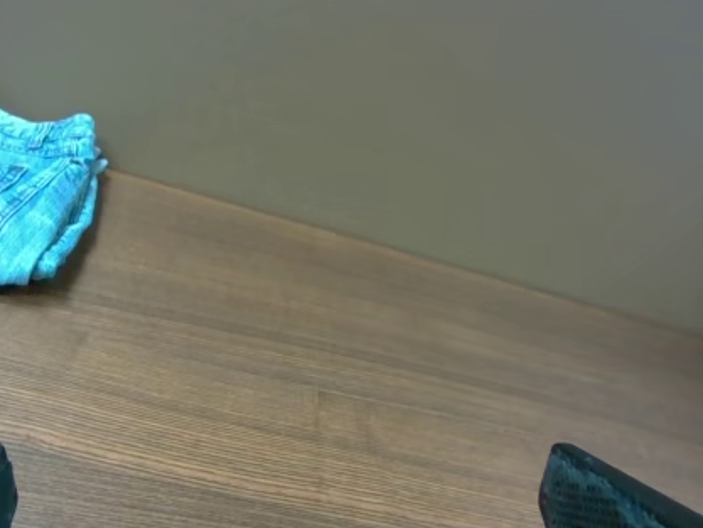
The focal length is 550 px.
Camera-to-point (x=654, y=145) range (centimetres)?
61.3
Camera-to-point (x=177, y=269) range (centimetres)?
45.1
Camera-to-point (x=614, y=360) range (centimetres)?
60.3
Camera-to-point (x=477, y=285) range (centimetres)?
64.6
